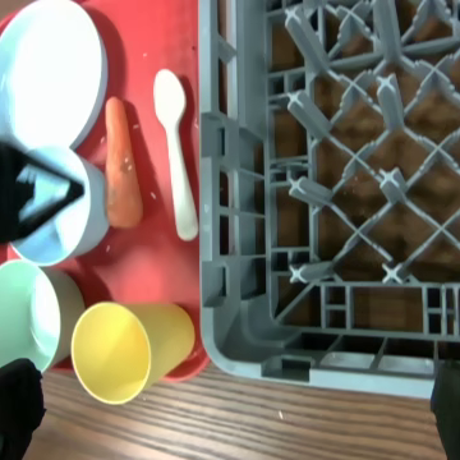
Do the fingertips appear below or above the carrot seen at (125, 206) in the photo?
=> Below
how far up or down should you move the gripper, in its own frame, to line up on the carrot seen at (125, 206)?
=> 0.067 meters down
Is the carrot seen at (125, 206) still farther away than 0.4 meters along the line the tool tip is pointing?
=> No
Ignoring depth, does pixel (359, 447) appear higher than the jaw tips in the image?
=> No
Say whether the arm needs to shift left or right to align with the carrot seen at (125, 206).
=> Left
